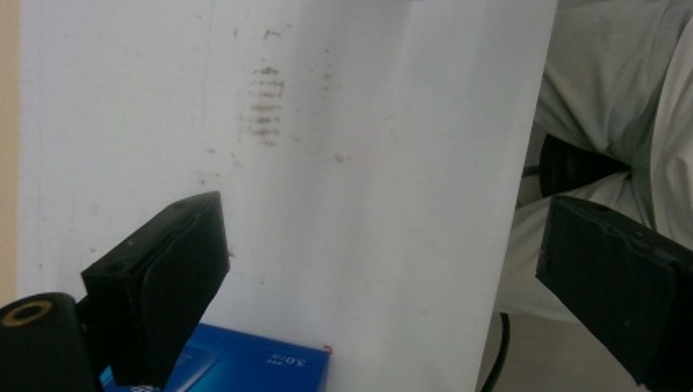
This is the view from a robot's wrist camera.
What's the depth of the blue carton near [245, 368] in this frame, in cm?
31.6 cm

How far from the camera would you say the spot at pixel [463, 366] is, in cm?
33.7 cm

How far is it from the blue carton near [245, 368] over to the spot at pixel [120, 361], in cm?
28.3 cm

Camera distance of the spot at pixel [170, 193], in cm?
35.4 cm

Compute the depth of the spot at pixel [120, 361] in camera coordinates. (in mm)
65 mm

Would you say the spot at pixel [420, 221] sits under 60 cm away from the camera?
Yes

